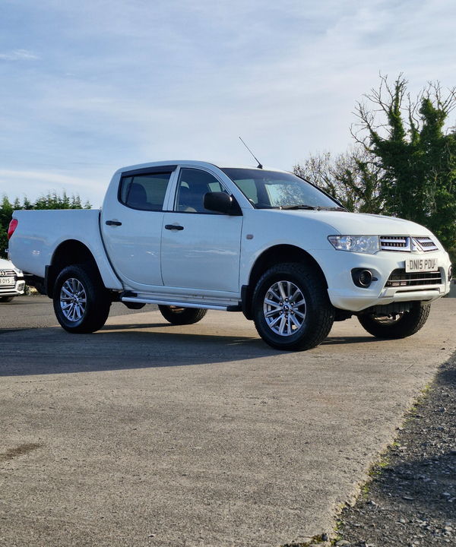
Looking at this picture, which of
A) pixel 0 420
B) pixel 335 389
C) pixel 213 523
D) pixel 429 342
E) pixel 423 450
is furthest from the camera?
pixel 429 342

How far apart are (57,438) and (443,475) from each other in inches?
81.4

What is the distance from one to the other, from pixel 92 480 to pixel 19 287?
46.2ft

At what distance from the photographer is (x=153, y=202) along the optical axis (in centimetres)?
854

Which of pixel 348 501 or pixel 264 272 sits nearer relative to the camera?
pixel 348 501

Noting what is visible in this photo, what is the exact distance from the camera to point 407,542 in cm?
252

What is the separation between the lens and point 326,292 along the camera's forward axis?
23.2ft

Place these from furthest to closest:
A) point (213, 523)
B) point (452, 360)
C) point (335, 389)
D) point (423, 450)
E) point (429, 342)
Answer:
point (429, 342), point (452, 360), point (335, 389), point (423, 450), point (213, 523)

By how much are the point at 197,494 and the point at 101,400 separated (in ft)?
6.83

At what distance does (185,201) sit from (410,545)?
615 cm

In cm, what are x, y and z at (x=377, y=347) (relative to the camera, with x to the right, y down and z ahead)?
(165, 82, 768)

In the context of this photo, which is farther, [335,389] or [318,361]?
[318,361]

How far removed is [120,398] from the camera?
4980mm

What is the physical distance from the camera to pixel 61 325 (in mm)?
9570

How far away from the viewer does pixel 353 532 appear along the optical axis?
8.54 feet

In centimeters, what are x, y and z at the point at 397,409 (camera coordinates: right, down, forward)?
(112, 90, 457)

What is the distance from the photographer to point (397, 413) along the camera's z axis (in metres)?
4.46

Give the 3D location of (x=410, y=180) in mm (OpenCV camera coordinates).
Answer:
(10632, -5415, 40312)

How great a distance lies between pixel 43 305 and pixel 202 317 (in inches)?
225

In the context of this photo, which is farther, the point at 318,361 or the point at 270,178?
the point at 270,178

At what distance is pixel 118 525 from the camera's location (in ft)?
8.67

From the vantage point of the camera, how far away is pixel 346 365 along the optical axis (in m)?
6.40

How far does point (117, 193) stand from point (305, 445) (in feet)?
19.4
